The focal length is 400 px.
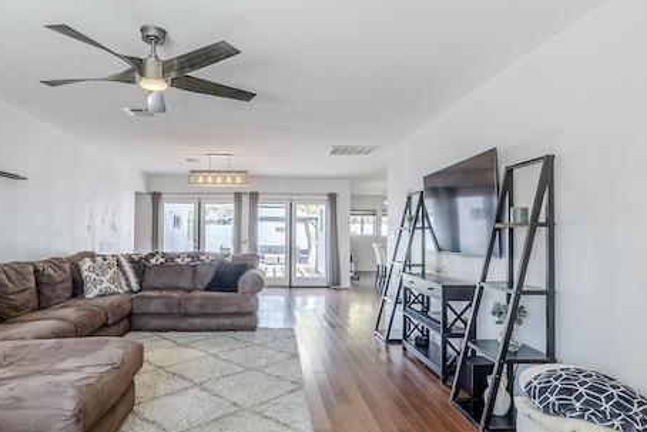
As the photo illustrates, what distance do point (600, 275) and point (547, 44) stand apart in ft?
4.97

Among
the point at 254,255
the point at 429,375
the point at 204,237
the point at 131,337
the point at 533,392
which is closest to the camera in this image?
the point at 533,392

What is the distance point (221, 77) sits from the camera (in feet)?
10.5

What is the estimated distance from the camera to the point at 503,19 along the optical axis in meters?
2.49

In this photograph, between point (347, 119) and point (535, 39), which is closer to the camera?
point (535, 39)

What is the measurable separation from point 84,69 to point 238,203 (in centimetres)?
580

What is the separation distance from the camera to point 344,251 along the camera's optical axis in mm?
9027

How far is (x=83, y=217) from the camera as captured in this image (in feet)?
18.7

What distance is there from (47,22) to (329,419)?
3058 millimetres

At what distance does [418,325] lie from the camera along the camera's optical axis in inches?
170

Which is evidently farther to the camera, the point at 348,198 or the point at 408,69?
the point at 348,198

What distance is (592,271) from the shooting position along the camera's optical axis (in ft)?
7.82

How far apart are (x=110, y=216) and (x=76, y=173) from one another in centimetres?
152

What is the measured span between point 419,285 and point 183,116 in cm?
304

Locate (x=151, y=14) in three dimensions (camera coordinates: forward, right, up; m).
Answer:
(2.26, -0.99, 1.16)

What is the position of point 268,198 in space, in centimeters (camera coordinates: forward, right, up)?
(890, -125, 38)

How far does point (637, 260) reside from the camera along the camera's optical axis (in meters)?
2.11

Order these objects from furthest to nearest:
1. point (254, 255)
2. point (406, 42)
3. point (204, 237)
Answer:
point (204, 237), point (254, 255), point (406, 42)

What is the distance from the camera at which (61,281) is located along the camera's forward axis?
4.11 m

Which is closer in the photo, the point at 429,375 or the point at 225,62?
the point at 225,62

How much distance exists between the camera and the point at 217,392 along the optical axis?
2967 mm

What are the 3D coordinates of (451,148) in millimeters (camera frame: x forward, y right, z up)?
(4172, 1260, 669)

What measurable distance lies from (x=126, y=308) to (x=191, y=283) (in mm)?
1000
